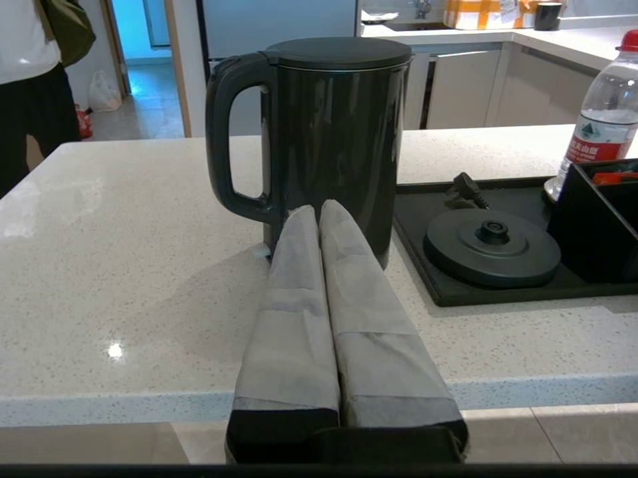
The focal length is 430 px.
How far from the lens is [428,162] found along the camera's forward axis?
2.486ft

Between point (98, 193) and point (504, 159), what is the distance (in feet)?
2.196

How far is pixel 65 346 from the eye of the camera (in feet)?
1.279

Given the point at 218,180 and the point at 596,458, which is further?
the point at 596,458

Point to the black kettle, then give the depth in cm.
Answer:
(330, 140), 37.4 cm

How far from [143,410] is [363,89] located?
1.055 ft

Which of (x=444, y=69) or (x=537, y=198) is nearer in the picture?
(x=537, y=198)

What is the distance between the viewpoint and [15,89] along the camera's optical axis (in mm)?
1366

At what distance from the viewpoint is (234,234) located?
554 millimetres

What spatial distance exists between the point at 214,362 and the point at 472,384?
219 millimetres

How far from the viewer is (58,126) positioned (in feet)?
5.074

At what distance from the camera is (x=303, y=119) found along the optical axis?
1.209 ft

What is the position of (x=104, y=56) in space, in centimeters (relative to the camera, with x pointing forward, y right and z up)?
(445.4, -229.0, 194.9)

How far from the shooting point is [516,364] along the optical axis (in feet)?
1.272

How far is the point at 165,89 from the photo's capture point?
16.101 ft

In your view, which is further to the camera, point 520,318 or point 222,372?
point 520,318

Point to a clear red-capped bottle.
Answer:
(603, 113)

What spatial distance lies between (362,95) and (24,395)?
1.240ft

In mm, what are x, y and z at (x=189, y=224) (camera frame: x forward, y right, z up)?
(571, -174, 19)
